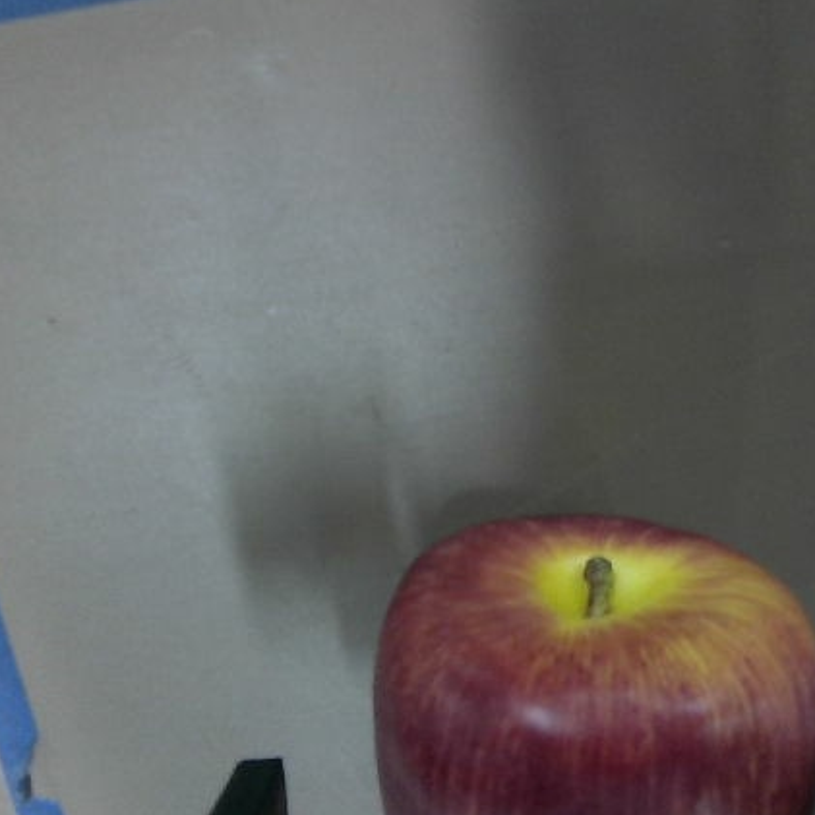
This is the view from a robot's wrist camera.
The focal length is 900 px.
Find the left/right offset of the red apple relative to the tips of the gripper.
Right: 0.3 cm
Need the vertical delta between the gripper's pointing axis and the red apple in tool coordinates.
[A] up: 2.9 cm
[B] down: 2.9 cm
[A]
